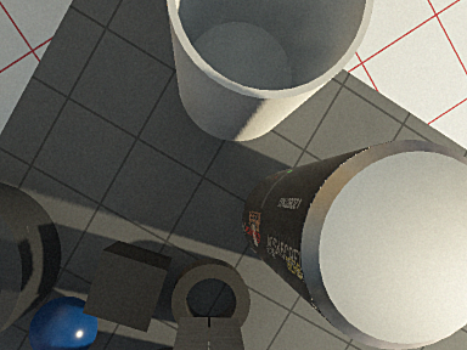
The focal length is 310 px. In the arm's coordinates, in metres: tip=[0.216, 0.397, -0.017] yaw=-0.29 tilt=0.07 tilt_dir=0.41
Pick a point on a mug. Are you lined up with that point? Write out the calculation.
Mug: pixel (266, 1)
Where the gripper would land: (203, 286)
Gap right in the image ≈ 0.032 m
Gap up in the image ≈ 0.170 m
Image right, in the arm's axes = (cos(yaw), sin(yaw)) = (cos(-0.29), sin(-0.29)) = (0.958, -0.286)
Image up, in the arm's axes = (-sin(yaw), cos(yaw)) = (0.286, 0.958)
Move = gap right × image right + gap up × image up = 0.032 × (0.958, -0.286) + 0.170 × (0.286, 0.958) = (0.079, 0.154) m
New position = tip + move = (0.216, 0.397) + (0.079, 0.154) = (0.295, 0.551) m
Distance to move = √(0.079² + 0.154²) = 0.173 m
Lined up (within 0.02 m)? 0.173 ≥ 0.02, so no
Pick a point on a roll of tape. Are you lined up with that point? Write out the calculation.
Roll of tape: pixel (211, 271)
Where the gripper would land: (203, 286)
Gap right in the image ≈ 0.004 m
Gap up in the image ≈ 0.016 m
Image right, in the arm's axes = (cos(yaw), sin(yaw)) = (cos(-0.29), sin(-0.29)) = (0.958, -0.286)
Image up, in the arm's axes = (-sin(yaw), cos(yaw)) = (0.286, 0.958)
Move = gap right × image right + gap up × image up = 0.004 × (0.958, -0.286) + 0.016 × (0.286, 0.958) = (0.008, 0.014) m
New position = tip + move = (0.216, 0.397) + (0.008, 0.014) = (0.224, 0.411) m
Distance to move = √(0.008² + 0.014²) = 0.016 m
Lined up (within 0.02 m)? 0.016 < 0.02, so yes
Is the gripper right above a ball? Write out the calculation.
Ball: pixel (62, 329)
Where the gripper would land: (203, 286)
Gap right in the image ≈ -0.080 m
Gap up in the image ≈ -0.014 m
Image right, in the arm's axes = (cos(yaw), sin(yaw)) = (cos(-0.29), sin(-0.29)) = (0.958, -0.286)
Image up, in the arm's axes = (-sin(yaw), cos(yaw)) = (0.286, 0.958)
Move = gap right × image right + gap up × image up = -0.080 × (0.958, -0.286) + (-0.014) × (0.286, 0.958) = (-0.081, 0.009) m
New position = tip + move = (0.216, 0.397) + (-0.081, 0.009) = (0.135, 0.406) m
Distance to move = √((-0.081)² + 0.009²) = 0.081 m
Lined up (within 0.02 m)? 0.081 ≥ 0.02, so no
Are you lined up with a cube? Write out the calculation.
Cube: pixel (127, 284)
Where the gripper would land: (203, 286)
Gap right in the image ≈ -0.045 m
Gap up in the image ≈ 0.013 m
Image right, in the arm's axes = (cos(yaw), sin(yaw)) = (cos(-0.29), sin(-0.29)) = (0.958, -0.286)
Image up, in the arm's axes = (-sin(yaw), cos(yaw)) = (0.286, 0.958)
Move = gap right × image right + gap up × image up = -0.045 × (0.958, -0.286) + 0.013 × (0.286, 0.958) = (-0.039, 0.025) m
New position = tip + move = (0.216, 0.397) + (-0.039, 0.025) = (0.177, 0.422) m
Distance to move = √((-0.039)² + 0.025²) = 0.046 m
Lined up (within 0.02 m)? 0.046 ≥ 0.02, so no
